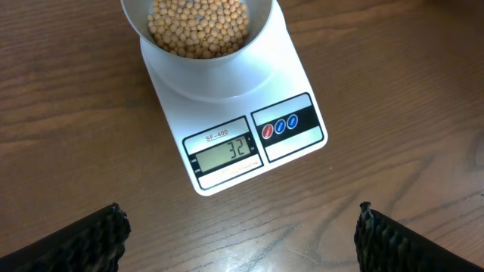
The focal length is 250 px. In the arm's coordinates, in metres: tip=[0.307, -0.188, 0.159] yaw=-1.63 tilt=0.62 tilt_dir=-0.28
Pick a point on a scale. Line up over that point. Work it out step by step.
Scale: pixel (237, 100)
Going straight down, the gripper lands at: (219, 192)
Gap right in the picture ≈ 0.016 m
Gap up in the picture ≈ 0.091 m
Picture right, in the arm's axes = (cos(yaw), sin(yaw)) = (cos(-1.63), sin(-1.63)) = (-0.059, -0.998)
Picture up, in the arm's axes = (-sin(yaw), cos(yaw)) = (0.998, -0.059)
Move = gap right × picture right + gap up × picture up = 0.016 × (-0.059, -0.998) + 0.091 × (0.998, -0.059) = (0.090, -0.021) m
New position = tip + move = (0.307, -0.188) + (0.090, -0.021) = (0.397, -0.209) m
Length of the move = √(0.090² + (-0.021)²) = 0.092 m
Lined up to begin with (within 0.02 m)? 0.092 ≥ 0.02, so no
